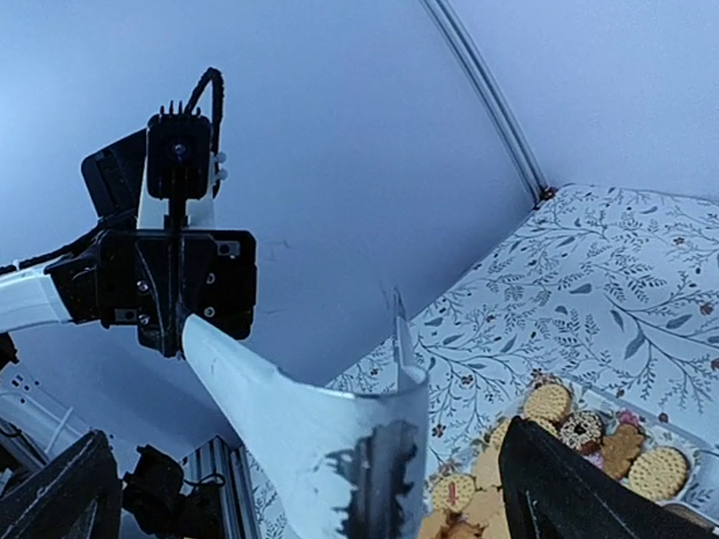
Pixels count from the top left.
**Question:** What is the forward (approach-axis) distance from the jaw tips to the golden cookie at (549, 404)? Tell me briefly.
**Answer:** 0.208 m or so.

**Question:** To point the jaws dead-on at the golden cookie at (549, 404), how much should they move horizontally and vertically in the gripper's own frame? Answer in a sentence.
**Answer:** It's 0.236 m right and 0.235 m down in the gripper's frame.

